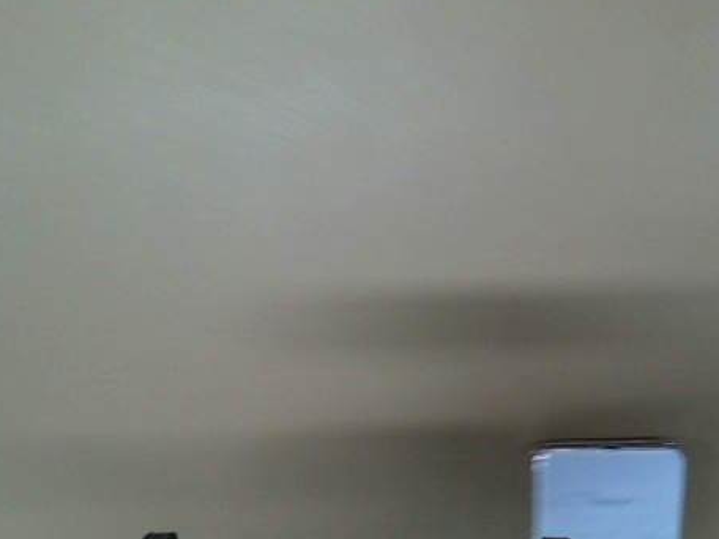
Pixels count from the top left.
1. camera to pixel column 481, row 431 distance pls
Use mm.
It's about 312 millimeters away.
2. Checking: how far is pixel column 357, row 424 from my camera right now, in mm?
Around 317 millimeters.
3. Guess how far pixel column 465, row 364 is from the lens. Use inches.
About 12.1 inches from the camera.
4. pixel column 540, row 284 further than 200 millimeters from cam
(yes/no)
Yes.
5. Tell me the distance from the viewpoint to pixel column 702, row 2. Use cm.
Estimated at 27.7 centimeters.
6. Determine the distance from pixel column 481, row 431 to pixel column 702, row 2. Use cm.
Roughly 22.9 centimeters in a straight line.
